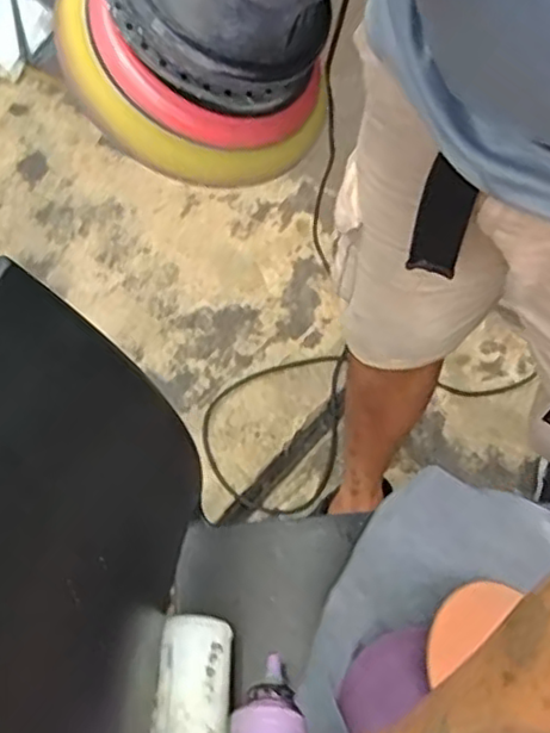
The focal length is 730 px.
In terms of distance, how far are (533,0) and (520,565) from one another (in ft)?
1.520

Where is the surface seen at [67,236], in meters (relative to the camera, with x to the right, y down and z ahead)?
(-0.393, -0.242, 1.349)

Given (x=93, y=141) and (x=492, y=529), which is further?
(x=93, y=141)

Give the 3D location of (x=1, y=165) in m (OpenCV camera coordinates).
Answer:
(-0.545, -0.397, 1.416)

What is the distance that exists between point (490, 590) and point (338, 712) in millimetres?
157

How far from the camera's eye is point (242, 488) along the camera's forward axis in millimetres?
1152

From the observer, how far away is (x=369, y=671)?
22.74 inches

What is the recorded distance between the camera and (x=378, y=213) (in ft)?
2.057

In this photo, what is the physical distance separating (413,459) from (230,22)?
0.962 meters

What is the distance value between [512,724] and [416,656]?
0.249m

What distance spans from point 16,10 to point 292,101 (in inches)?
54.65

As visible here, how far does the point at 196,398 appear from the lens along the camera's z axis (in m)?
1.209

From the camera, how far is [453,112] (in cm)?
50.2

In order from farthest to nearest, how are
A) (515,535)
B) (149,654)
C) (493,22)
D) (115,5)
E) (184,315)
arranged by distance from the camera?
(184,315) → (515,535) → (149,654) → (493,22) → (115,5)

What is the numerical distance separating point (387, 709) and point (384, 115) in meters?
0.450

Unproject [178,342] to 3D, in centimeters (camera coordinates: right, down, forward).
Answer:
(-17.2, -3.9, 126.1)

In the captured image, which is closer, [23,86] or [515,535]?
[515,535]

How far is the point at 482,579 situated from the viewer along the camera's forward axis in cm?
62.1

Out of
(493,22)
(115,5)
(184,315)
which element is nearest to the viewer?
(115,5)

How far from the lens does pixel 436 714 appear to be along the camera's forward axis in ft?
1.299

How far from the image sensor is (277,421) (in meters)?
1.216

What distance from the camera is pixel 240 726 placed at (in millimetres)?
539
